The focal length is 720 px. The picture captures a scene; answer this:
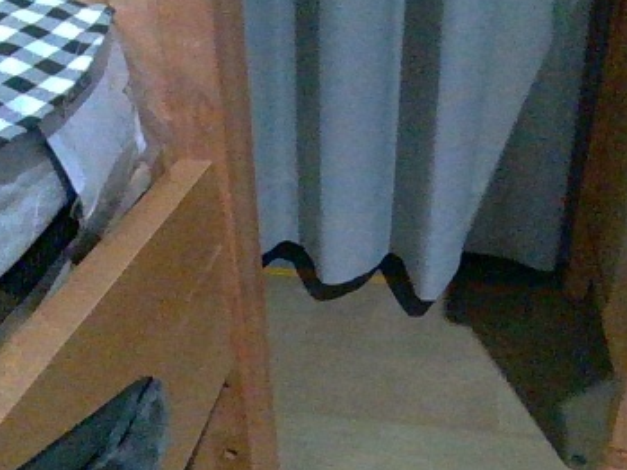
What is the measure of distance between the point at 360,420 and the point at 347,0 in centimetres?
45.5

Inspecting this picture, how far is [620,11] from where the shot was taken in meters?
0.738

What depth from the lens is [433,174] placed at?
85.6 centimetres

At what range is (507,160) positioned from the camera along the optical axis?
3.051 feet

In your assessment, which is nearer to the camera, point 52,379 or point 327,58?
point 52,379

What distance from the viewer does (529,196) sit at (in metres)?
0.932

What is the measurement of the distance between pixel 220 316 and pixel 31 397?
0.736 ft

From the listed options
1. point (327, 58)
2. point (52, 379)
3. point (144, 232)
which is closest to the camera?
point (52, 379)

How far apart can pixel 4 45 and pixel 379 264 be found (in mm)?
767

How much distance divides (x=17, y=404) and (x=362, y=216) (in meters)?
0.680

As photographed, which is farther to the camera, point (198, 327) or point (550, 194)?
point (550, 194)

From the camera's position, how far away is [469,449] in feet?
2.464

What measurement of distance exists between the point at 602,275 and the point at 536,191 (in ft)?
0.757

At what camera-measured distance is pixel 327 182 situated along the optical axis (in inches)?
34.95

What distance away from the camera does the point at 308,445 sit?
767 millimetres

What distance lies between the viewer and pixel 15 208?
0.311 meters

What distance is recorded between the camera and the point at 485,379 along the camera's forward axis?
843 millimetres

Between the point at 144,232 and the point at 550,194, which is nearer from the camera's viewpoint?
the point at 144,232

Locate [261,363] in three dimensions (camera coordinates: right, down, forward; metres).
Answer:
(-0.040, 0.100, 0.563)

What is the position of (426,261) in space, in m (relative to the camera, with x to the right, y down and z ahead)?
(0.148, 0.034, 0.926)

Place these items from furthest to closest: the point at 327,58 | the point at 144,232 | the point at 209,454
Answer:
the point at 327,58, the point at 209,454, the point at 144,232

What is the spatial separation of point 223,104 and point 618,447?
0.467 metres

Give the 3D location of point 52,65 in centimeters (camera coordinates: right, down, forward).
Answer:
(-11.9, -7.8, 34.3)
